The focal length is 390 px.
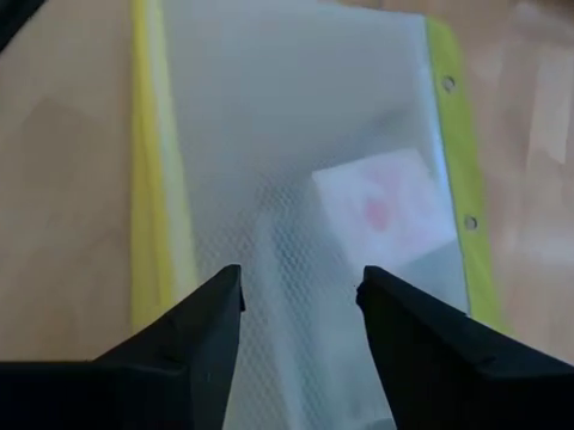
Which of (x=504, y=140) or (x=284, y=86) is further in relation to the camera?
(x=504, y=140)

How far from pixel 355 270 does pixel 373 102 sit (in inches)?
5.50

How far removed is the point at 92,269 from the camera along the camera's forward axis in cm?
20.2

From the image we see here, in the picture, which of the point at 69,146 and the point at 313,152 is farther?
the point at 313,152

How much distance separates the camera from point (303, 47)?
294mm

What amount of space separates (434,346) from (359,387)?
0.527ft

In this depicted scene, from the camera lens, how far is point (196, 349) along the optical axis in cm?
6.3

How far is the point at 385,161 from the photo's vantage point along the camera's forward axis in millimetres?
251

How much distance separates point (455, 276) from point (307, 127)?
5.67 inches

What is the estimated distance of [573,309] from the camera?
327 mm

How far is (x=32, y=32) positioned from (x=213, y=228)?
160 millimetres

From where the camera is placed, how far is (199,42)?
263 mm

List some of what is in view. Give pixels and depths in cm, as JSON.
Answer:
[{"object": "pouch", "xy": [284, 142], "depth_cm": 26.5}, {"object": "white box", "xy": [385, 204], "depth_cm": 24.4}]

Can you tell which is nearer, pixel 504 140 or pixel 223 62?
pixel 223 62

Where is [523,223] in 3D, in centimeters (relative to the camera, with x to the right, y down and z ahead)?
(19.4, 0.7, 33.1)

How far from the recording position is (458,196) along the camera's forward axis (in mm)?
287

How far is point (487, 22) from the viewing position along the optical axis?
386 mm

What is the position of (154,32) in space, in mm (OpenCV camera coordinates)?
(-88, -121, 252)
